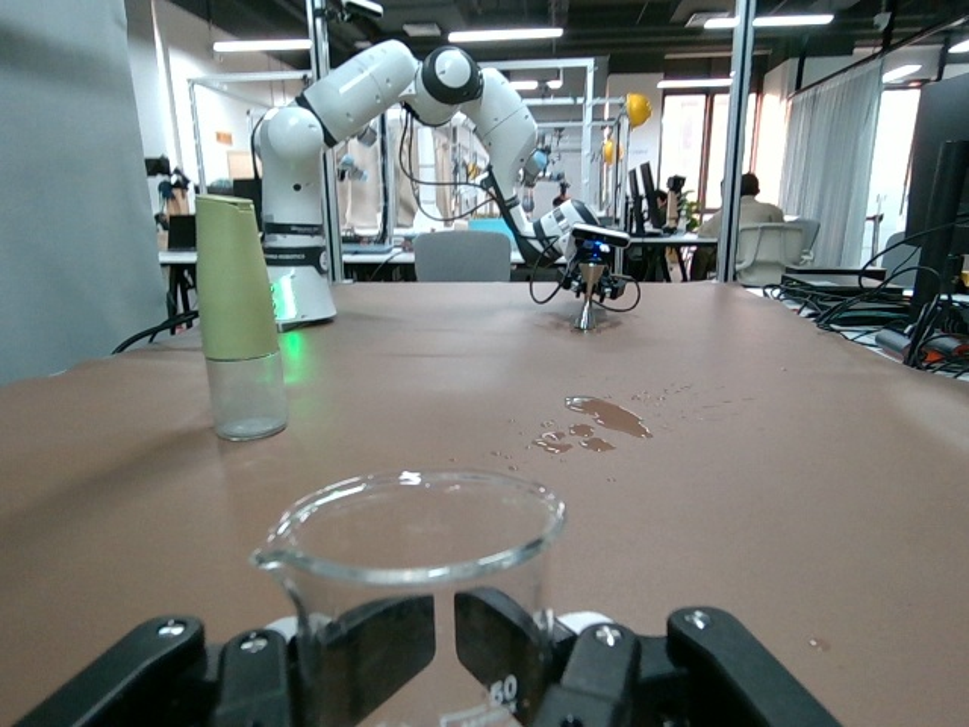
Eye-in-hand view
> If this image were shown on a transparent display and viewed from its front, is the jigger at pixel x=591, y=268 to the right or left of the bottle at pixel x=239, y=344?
Right.
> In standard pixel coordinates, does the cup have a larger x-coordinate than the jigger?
No.
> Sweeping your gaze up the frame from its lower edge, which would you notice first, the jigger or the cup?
The cup.
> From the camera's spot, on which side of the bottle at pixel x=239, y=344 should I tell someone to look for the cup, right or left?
Right.
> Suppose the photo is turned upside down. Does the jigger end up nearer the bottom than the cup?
Yes.
